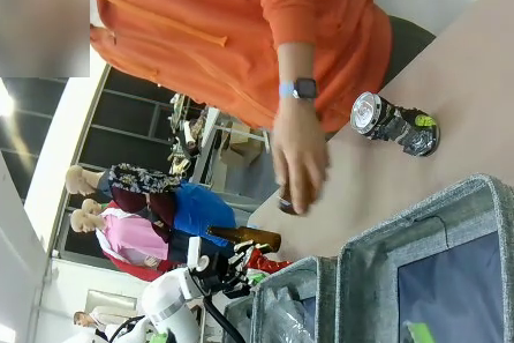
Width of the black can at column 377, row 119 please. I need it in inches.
1.9in
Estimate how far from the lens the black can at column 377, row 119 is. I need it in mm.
519mm
